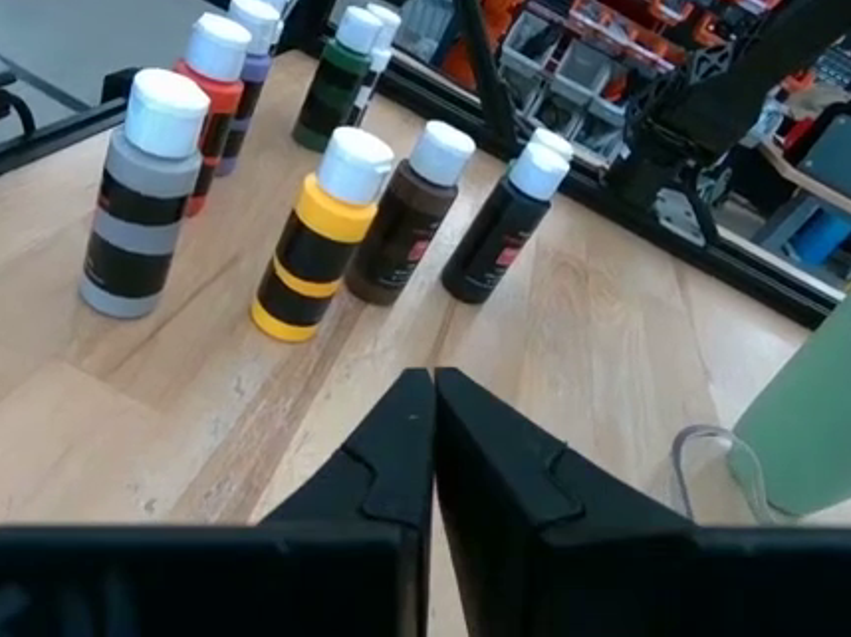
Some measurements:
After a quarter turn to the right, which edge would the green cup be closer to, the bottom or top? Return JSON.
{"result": "bottom"}
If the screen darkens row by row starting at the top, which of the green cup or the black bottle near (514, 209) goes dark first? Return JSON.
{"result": "the black bottle"}
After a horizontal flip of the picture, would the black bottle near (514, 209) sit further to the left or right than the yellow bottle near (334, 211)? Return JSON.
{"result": "left"}
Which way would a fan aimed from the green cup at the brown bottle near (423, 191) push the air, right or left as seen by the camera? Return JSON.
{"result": "left"}
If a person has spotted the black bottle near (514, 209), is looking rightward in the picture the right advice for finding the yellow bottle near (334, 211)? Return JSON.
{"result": "no"}
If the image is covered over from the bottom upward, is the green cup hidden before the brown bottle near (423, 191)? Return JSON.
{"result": "yes"}
